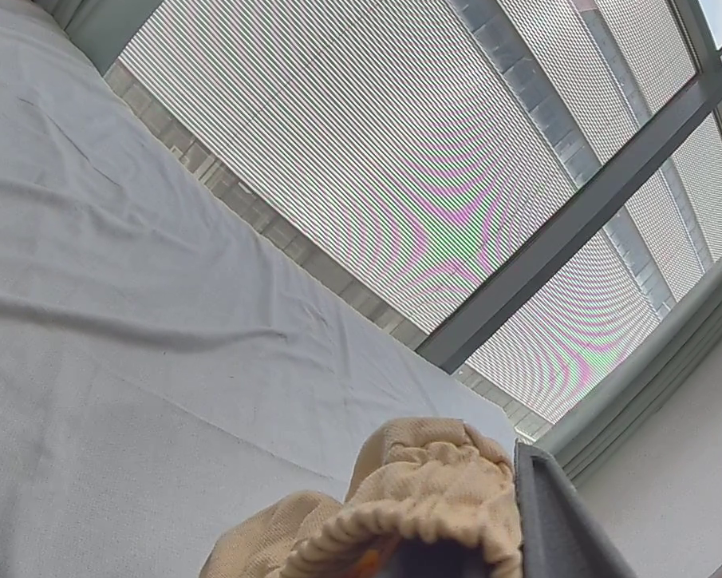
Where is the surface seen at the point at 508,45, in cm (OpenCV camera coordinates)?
(42.6, -76.3, 109.9)

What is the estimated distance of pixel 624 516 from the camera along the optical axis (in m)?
1.546

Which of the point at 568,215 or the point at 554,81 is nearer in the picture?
the point at 554,81

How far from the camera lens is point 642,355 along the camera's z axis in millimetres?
1533

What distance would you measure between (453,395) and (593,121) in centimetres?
108.9

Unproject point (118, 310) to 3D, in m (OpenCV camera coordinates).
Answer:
(-0.308, 0.032, 0.518)

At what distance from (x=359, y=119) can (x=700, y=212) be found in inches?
61.11

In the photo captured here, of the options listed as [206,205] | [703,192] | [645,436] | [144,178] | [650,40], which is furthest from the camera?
[645,436]

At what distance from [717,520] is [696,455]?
1.047 feet

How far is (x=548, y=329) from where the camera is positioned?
4.978 feet

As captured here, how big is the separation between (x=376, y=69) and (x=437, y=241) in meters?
0.590

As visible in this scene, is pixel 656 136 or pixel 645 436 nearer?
pixel 656 136

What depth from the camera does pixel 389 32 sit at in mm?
1047

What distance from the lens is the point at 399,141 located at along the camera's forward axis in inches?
47.33

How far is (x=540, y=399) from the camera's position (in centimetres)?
168.6

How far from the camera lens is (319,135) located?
1162 mm

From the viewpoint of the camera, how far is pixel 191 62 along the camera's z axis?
3.314 feet

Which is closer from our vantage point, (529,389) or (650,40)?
(650,40)

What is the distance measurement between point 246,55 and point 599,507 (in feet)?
7.463

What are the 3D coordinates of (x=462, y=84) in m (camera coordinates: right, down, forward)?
(0.284, -0.623, 1.142)

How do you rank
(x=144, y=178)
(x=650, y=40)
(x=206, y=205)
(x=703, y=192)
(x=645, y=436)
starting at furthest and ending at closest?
(x=645, y=436) > (x=703, y=192) > (x=650, y=40) > (x=206, y=205) > (x=144, y=178)

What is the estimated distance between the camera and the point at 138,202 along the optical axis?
72.9 cm

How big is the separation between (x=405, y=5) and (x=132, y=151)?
31.66 inches
